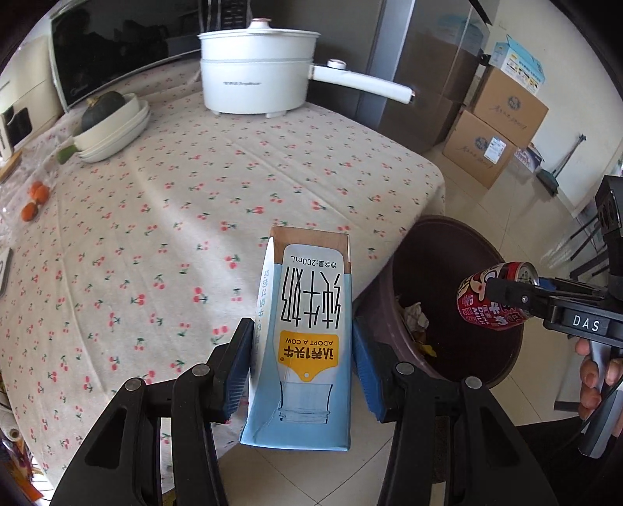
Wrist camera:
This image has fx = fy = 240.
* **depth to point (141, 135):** 32.6 centimeters
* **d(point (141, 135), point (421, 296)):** 66.3 centimeters
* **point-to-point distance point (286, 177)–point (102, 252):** 24.2 centimeters
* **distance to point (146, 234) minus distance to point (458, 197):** -60.0 centimeters
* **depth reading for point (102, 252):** 20.1 centimeters
